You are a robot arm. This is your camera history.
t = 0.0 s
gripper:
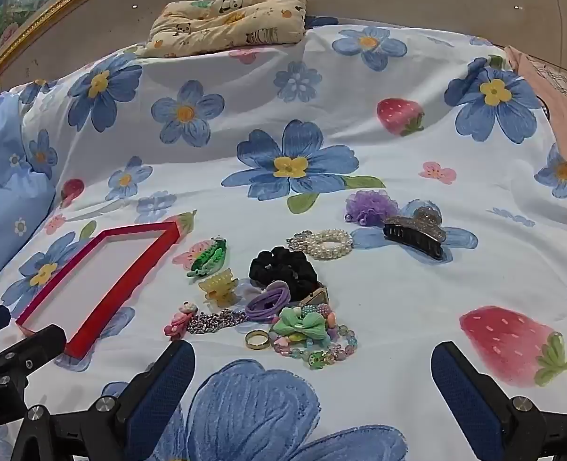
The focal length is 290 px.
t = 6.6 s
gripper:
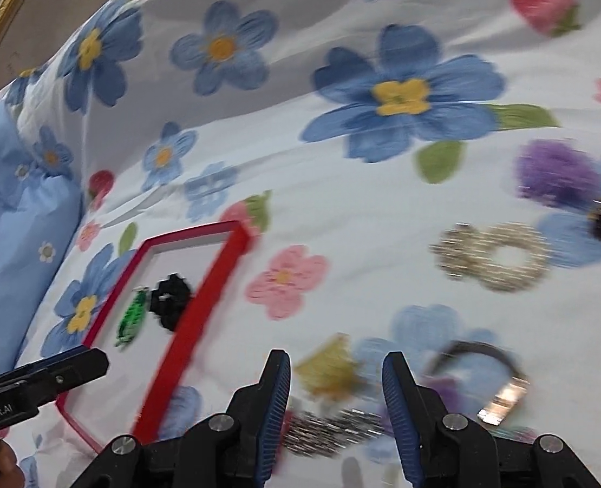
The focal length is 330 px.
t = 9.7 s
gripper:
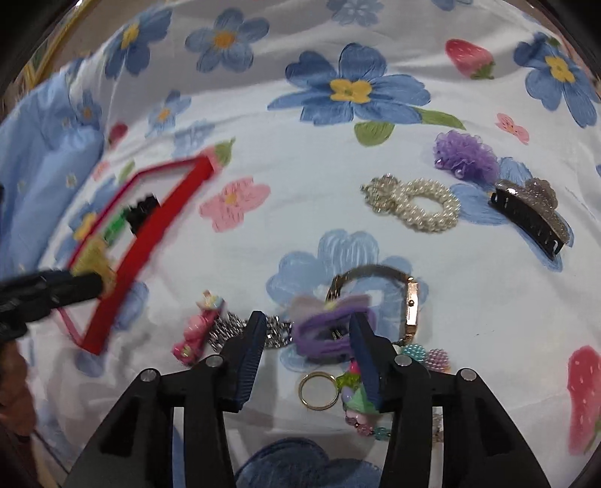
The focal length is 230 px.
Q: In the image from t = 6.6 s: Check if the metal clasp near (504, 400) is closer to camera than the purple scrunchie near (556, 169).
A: yes
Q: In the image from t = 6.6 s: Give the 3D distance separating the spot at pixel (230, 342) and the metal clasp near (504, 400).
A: about 227 mm
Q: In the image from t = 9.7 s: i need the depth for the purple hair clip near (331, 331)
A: about 132 mm
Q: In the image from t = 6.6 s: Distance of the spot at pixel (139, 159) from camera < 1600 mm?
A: yes
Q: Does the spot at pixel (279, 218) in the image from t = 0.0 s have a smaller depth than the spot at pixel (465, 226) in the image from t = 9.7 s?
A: no
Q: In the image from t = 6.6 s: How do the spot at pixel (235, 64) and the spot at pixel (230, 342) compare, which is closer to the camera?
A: the spot at pixel (230, 342)
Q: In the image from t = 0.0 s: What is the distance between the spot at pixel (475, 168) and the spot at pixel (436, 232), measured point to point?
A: about 331 mm
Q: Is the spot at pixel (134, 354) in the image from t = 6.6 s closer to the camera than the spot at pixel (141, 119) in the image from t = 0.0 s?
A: yes
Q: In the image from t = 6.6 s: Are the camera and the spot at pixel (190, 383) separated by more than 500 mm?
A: no
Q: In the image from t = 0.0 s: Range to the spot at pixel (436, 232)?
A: about 312 mm
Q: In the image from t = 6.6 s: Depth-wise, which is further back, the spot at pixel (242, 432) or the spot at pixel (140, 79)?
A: the spot at pixel (140, 79)
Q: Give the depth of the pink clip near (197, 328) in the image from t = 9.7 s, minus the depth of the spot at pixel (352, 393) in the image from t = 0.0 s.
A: -41 mm
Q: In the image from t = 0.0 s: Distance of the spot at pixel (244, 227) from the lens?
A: about 458 mm
